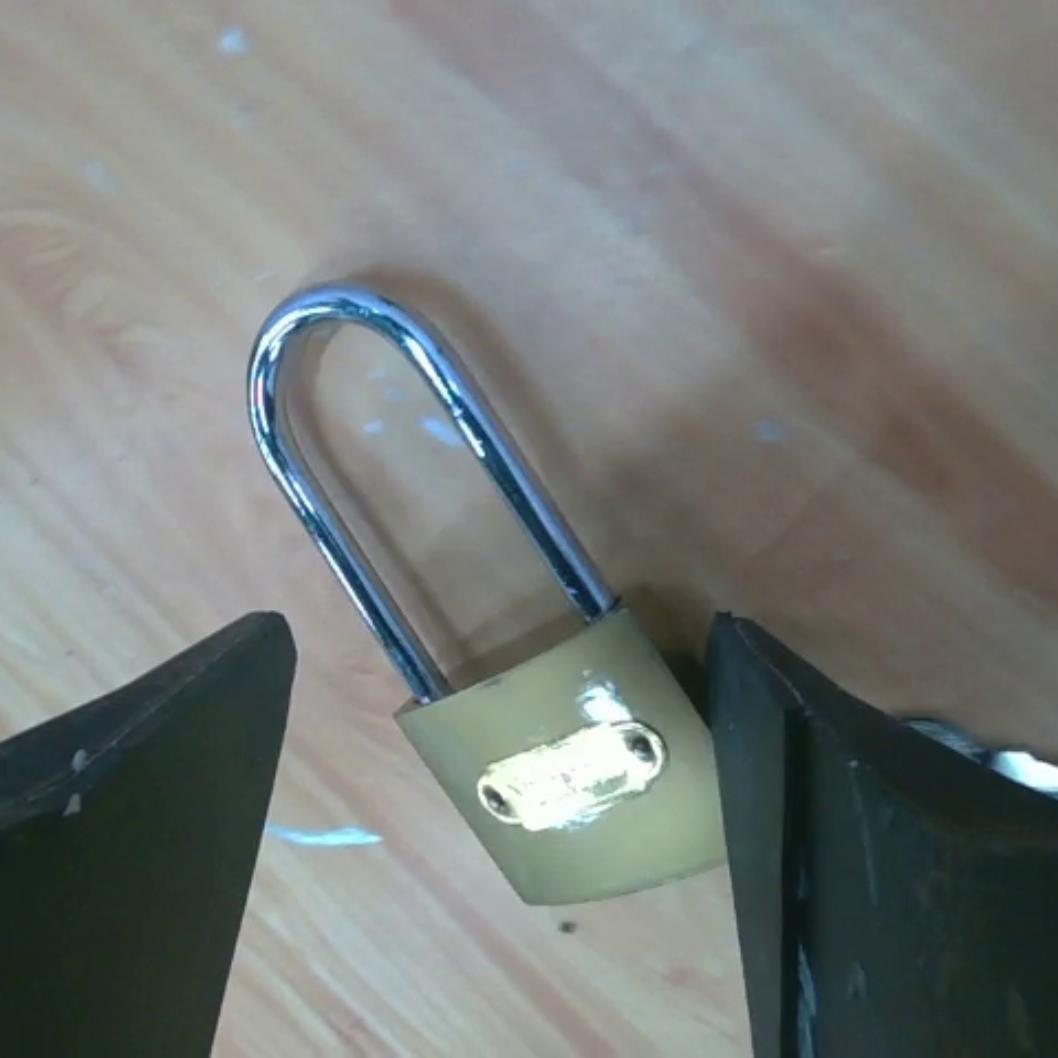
Would cropping away the right half of the photo leave the shackle in it? Answer: yes
An arrow in the image starts at the padlock and ends at the shackle. Ignoring vertical movement, which way does it point, left or right? Answer: left
